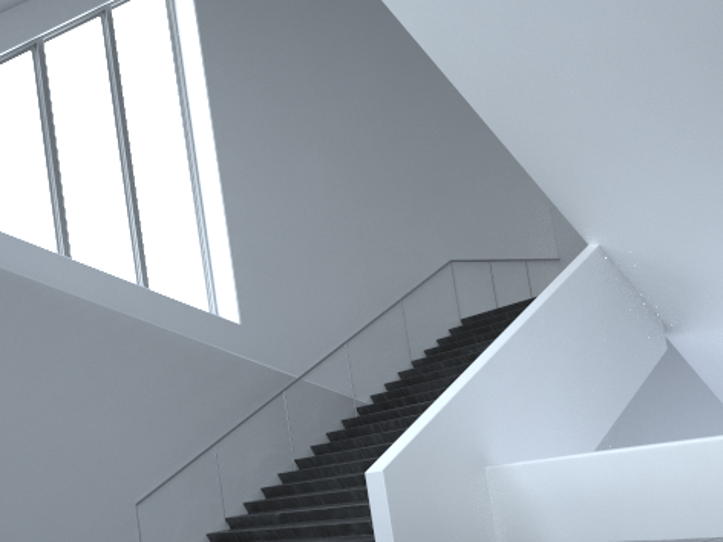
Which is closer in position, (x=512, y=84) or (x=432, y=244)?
(x=512, y=84)

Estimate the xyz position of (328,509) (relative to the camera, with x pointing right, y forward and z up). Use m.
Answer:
(-0.41, 17.39, -3.03)

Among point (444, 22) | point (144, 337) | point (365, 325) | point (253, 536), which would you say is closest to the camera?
point (444, 22)

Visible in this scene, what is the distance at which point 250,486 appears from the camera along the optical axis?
20744 mm

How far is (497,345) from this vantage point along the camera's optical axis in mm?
15749

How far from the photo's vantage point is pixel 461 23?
14.9m

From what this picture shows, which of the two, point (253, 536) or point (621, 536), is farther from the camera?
point (253, 536)

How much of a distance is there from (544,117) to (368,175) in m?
8.45

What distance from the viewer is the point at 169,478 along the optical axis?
19.7m

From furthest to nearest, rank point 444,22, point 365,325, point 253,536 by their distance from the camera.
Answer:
point 365,325, point 253,536, point 444,22

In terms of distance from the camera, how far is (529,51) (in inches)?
573

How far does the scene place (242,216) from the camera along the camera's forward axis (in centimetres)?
2172

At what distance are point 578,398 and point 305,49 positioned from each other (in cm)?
929

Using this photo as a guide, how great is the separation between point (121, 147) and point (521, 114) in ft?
24.5

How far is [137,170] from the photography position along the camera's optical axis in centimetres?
2123

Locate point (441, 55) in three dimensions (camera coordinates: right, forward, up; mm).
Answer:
(945, 15868, 2519)

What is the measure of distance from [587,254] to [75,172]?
304 inches

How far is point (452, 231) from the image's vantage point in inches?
994

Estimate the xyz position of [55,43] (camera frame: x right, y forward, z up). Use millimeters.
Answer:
(-4515, 20666, 3382)

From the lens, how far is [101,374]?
19320mm

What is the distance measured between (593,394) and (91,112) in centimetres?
883

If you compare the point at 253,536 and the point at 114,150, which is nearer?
the point at 253,536

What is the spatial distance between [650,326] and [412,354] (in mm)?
5801
